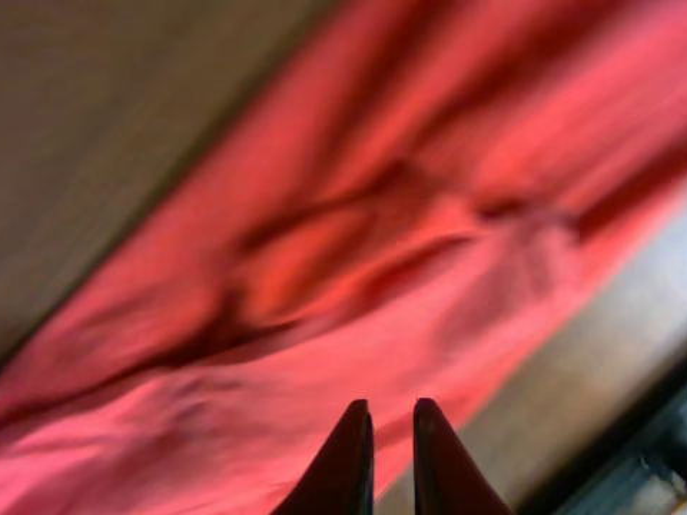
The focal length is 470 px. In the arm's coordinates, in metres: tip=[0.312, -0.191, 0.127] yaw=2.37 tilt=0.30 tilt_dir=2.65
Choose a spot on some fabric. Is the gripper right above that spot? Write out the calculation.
Fabric: at (477, 140)
Where the gripper would land: (316, 234)
Error right in the image ≈ 0.075 m
Error up in the image ≈ 0.039 m
Image right, in the arm's axes = (cos(yaw), sin(yaw)) = (cos(2.37), sin(2.37)) = (-0.717, 0.697)
Image up, in the arm's axes = (-sin(yaw), cos(yaw)) = (-0.697, -0.717)
Move = error right * image right + error up * image up = 0.075 * (-0.717, 0.697) + 0.039 * (-0.697, -0.717) = (-0.081, 0.024) m
New position = tip + move = (0.312, -0.191) + (-0.081, 0.024) = (0.231, -0.167) m
Distance to move = sqrt((-0.081)^2 + 0.024^2) = 0.084 m
Lined up (within 0.02 m)? 0.084 >= 0.02, so no
